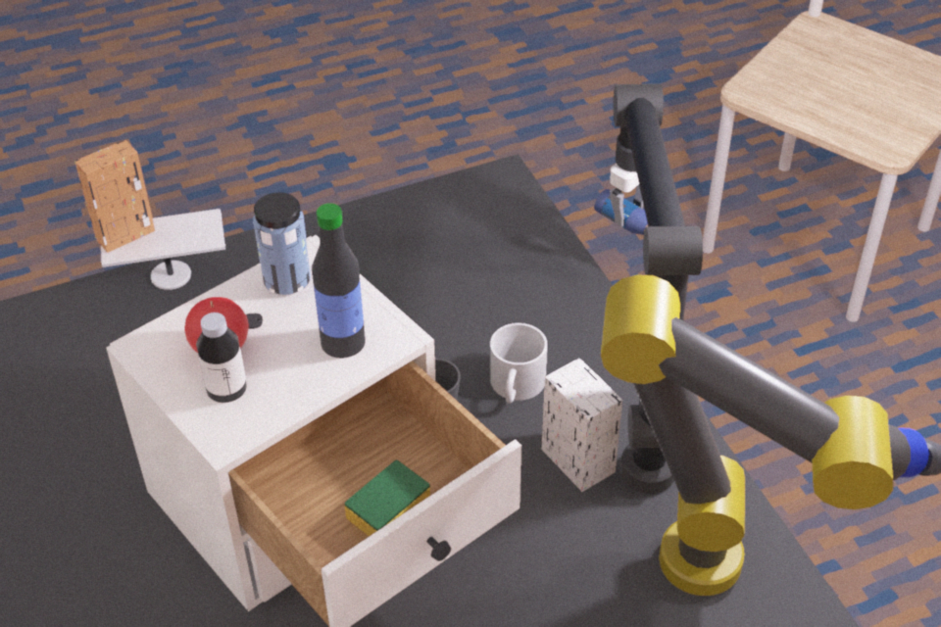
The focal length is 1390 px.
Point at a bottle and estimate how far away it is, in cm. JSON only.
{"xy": [337, 288], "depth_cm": 174.1}
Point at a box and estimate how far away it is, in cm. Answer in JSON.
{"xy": [580, 424], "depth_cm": 197.2}
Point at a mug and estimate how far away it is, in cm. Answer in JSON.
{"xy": [518, 351], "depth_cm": 223.6}
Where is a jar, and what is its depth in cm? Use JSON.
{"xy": [281, 243], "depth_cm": 184.1}
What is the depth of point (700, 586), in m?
1.918
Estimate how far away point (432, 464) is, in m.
1.893
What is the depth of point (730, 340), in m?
3.125
